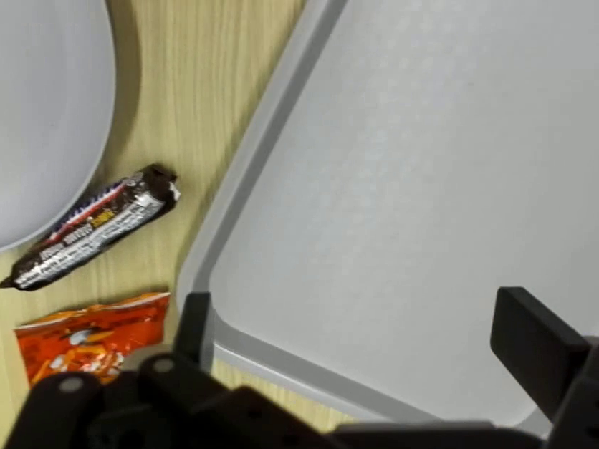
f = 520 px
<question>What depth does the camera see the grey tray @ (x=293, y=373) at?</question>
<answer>38.1 centimetres.</answer>
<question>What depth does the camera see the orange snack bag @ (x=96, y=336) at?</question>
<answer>35.4 centimetres.</answer>
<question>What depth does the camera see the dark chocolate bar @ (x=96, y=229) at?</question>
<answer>33.3 centimetres.</answer>
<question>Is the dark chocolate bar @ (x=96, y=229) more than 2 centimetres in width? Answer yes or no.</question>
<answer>Yes.</answer>
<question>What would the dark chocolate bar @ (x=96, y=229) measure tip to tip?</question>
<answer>13.9 centimetres.</answer>
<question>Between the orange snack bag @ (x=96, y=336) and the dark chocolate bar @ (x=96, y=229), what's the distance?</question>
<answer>7.5 centimetres.</answer>
